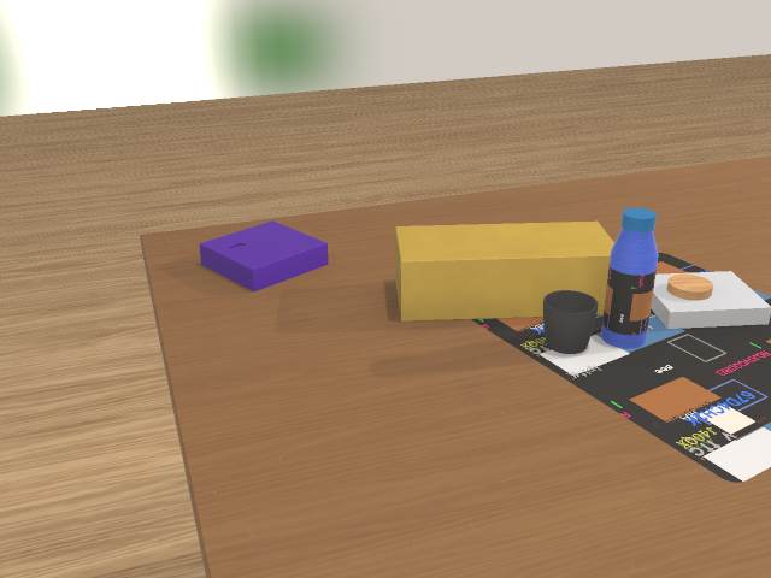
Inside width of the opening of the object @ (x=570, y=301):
46 millimetres
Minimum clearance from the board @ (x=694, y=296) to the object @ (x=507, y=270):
38 millimetres
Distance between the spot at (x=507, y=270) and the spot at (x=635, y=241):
132 millimetres
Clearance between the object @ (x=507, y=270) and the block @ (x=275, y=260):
95 millimetres
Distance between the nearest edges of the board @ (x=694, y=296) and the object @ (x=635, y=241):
30 millimetres
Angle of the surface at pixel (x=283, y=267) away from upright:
0°
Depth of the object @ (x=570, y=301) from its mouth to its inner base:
41 millimetres
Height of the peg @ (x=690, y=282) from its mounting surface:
10 millimetres
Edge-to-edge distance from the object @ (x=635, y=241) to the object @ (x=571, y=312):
12 millimetres
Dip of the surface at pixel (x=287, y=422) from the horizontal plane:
0°
